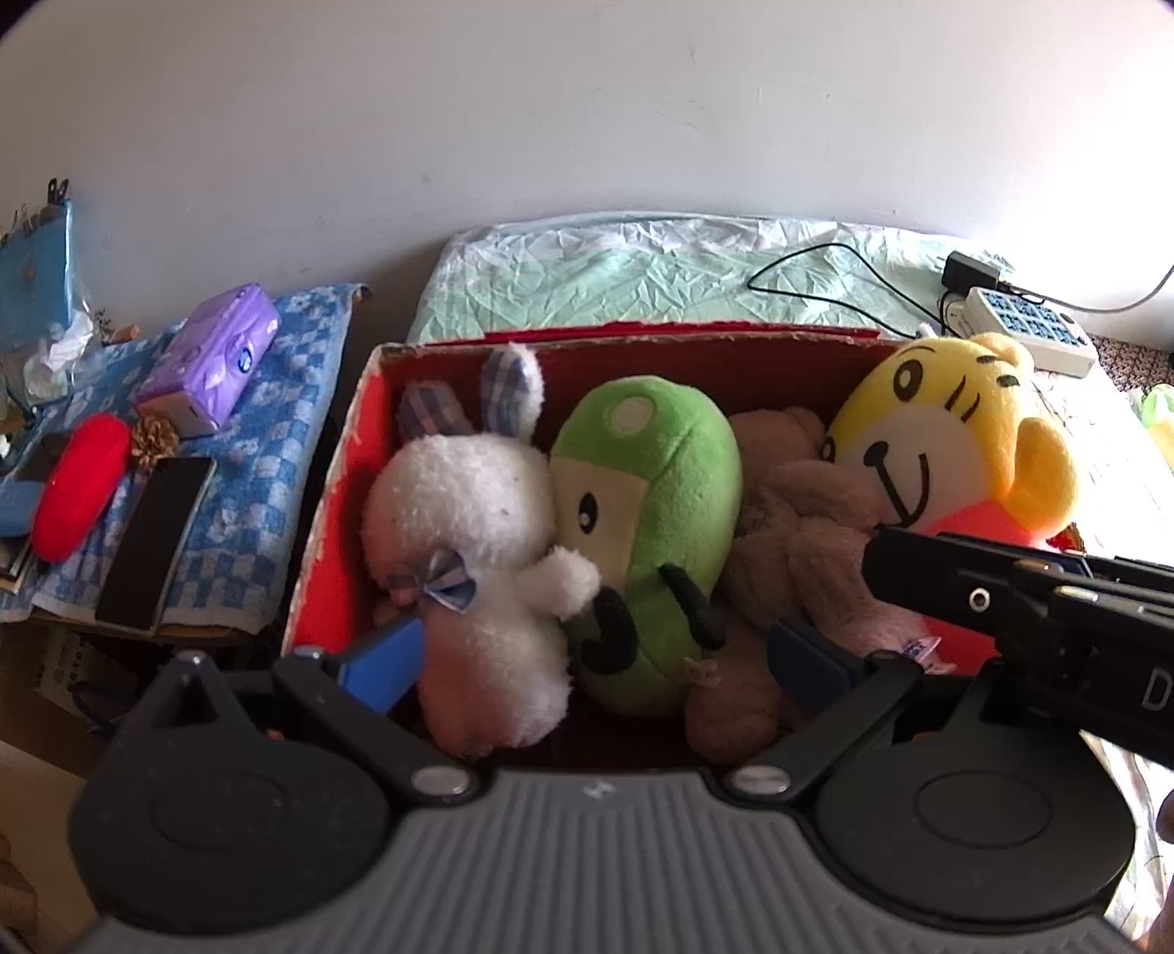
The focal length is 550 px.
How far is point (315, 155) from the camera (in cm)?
46.8
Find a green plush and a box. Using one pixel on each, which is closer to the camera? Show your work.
Green plush: pixel (646, 465), depth ≈ 17.5 cm
Box: pixel (202, 376), depth ≈ 36.3 cm
Depths: 17.5 < 36.3
Answer: green plush
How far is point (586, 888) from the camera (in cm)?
4.3
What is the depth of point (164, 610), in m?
0.288
